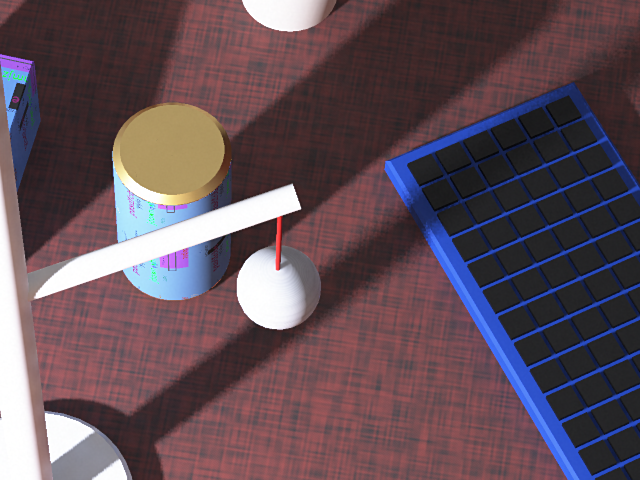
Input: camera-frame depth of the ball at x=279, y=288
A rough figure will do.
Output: 1.4 m
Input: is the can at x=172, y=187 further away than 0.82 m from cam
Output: yes
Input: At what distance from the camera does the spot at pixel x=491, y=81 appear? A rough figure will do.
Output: 1.7 m
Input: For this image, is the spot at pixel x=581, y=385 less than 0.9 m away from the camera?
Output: no
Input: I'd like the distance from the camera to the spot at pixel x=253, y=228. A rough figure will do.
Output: 1.6 m
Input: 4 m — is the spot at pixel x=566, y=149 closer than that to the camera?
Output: yes
